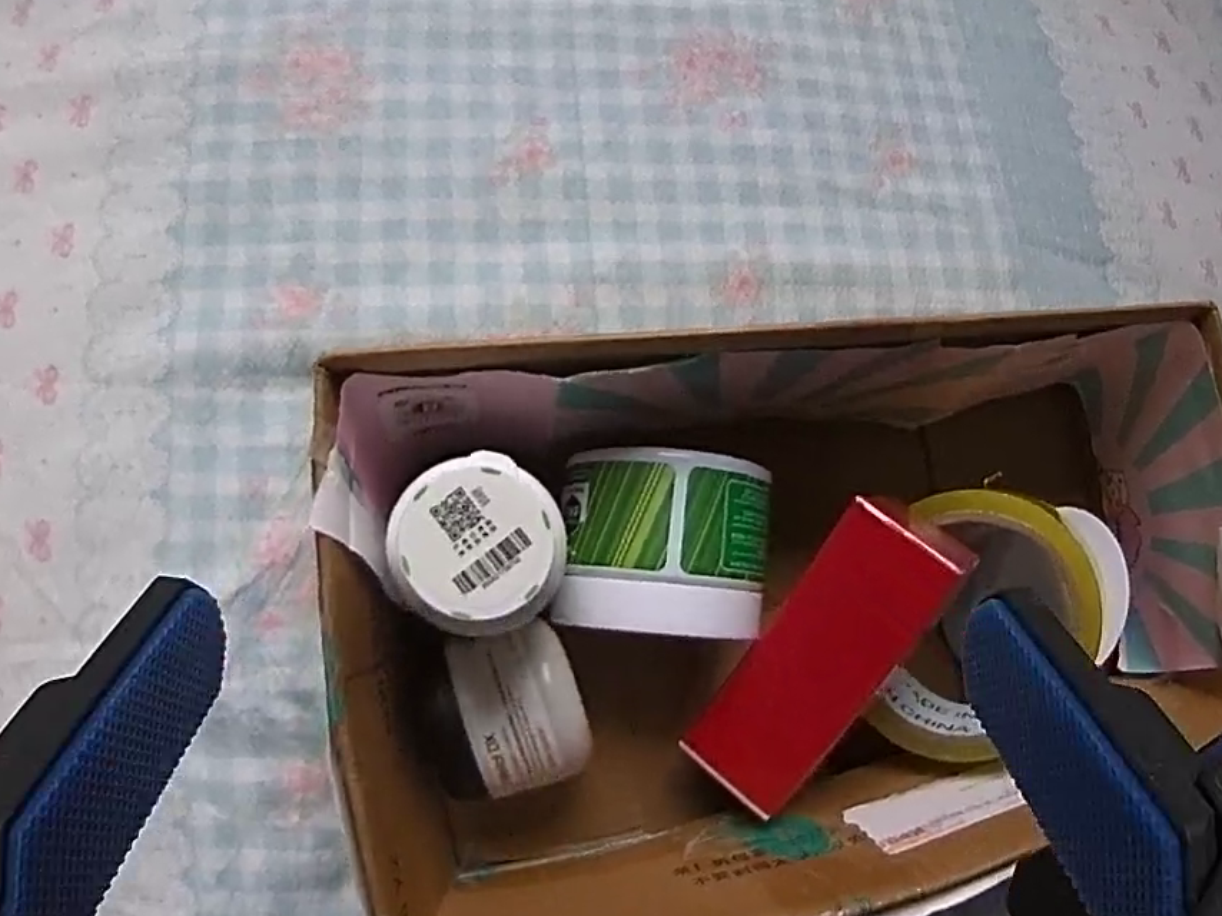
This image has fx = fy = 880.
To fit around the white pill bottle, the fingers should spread 4.4 cm.
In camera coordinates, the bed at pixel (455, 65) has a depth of 35.6 cm.
